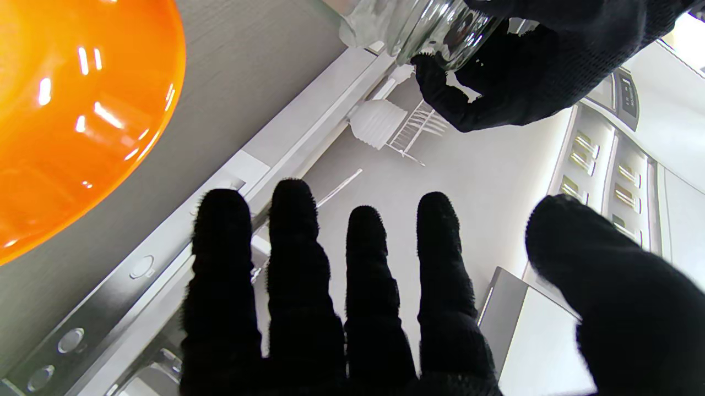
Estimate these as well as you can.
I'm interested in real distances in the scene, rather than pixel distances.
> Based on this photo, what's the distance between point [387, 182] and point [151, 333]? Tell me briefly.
~37.3 cm
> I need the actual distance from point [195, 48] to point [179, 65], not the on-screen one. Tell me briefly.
Just about 9.8 cm.
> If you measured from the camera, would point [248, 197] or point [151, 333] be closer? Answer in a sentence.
The nearer one is point [151, 333].
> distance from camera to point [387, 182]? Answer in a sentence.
I'd estimate 49.0 cm.
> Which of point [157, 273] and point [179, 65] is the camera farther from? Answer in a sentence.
Point [157, 273] is the farther one.
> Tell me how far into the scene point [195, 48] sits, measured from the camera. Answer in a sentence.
I'd say 24.8 cm.
